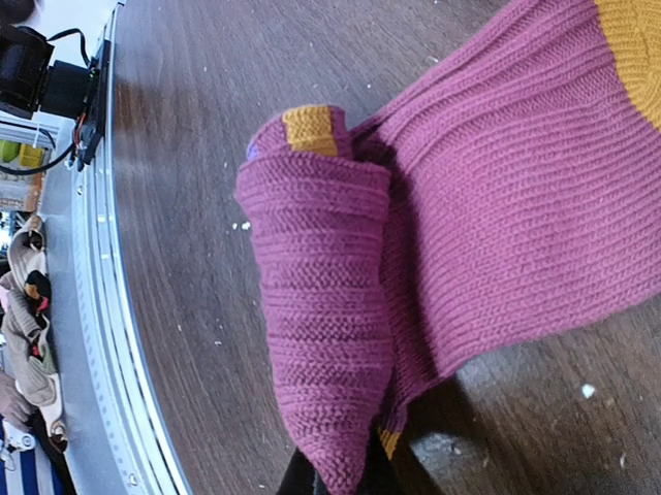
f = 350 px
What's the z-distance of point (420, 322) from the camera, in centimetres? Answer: Around 8.2 centimetres.
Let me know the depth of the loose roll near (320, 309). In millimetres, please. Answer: Roughly 72 millimetres from the viewpoint.
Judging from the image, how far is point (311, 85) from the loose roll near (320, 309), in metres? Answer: Around 0.084 metres, point to point.
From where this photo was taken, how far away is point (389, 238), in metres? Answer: About 0.089 metres from the camera.
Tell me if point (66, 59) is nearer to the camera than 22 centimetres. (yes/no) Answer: No.
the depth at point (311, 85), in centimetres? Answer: 11.6 centimetres or so.
